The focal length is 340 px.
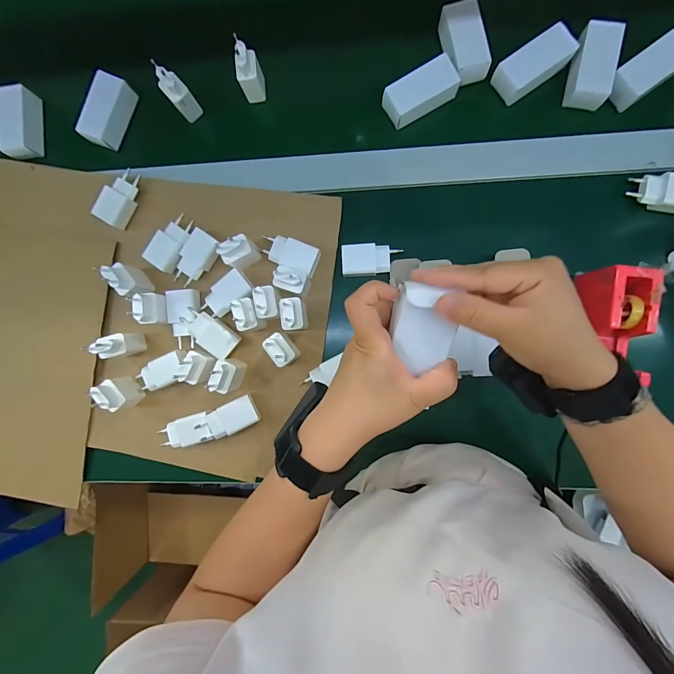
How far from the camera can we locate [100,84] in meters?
0.476

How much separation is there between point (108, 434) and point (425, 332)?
48.1 centimetres

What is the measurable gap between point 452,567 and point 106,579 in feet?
3.057

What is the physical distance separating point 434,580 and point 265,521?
0.144m

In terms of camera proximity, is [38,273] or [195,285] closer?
[195,285]

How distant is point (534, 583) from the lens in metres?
0.169

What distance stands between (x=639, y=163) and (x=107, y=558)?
1208 millimetres

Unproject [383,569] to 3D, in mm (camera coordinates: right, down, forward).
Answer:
(26, 128, 190)

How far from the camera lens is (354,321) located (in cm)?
24.1

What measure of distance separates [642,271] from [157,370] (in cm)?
58.8

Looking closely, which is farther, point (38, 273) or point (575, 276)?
point (38, 273)

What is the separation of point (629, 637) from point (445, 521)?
10.2cm

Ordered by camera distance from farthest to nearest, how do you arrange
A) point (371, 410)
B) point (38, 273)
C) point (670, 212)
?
point (38, 273), point (670, 212), point (371, 410)

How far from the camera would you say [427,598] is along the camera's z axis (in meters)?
0.177

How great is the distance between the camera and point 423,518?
0.234 m

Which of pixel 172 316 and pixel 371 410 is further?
pixel 172 316

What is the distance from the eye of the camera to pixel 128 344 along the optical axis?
45.6cm

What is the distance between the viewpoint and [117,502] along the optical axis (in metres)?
0.801

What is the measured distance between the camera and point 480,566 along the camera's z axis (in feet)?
0.625

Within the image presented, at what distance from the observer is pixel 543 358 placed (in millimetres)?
217

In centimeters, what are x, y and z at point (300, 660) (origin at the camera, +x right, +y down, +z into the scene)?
(-1.6, 14.3, 15.3)

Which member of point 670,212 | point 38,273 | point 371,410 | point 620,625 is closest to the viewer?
point 620,625

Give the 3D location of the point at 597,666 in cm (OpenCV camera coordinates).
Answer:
(10.3, 13.0, 13.6)
